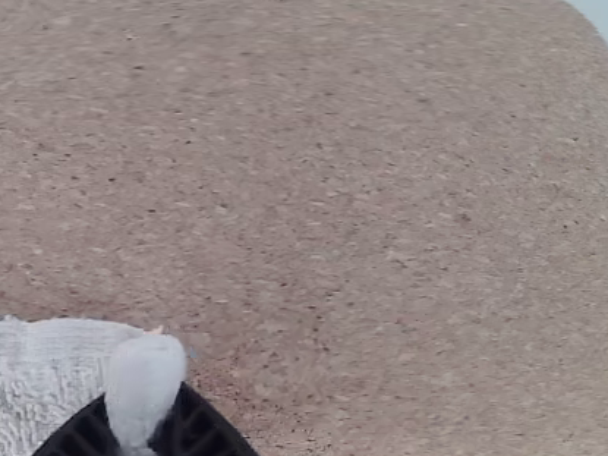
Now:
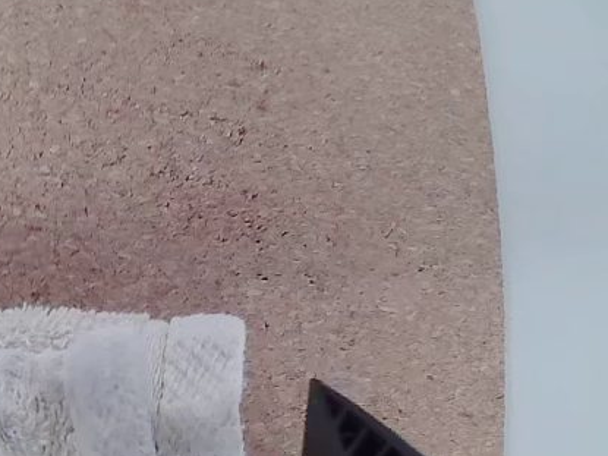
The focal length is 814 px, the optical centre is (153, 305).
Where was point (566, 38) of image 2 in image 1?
out of view
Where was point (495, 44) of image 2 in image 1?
out of view
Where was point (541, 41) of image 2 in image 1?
out of view
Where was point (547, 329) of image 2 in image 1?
out of view
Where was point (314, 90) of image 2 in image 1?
out of view
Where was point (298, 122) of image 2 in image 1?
out of view
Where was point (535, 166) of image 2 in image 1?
out of view
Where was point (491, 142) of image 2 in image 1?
out of view
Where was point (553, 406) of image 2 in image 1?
out of view
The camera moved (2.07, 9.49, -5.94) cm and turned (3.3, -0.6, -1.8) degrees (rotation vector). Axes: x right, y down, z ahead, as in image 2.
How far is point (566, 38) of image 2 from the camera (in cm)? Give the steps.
In image 1: out of view, so can't triangulate
Depth by eye: about 18.8 cm
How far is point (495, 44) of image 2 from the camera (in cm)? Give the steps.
In image 1: out of view, so can't triangulate
Depth by eye: about 18.7 cm
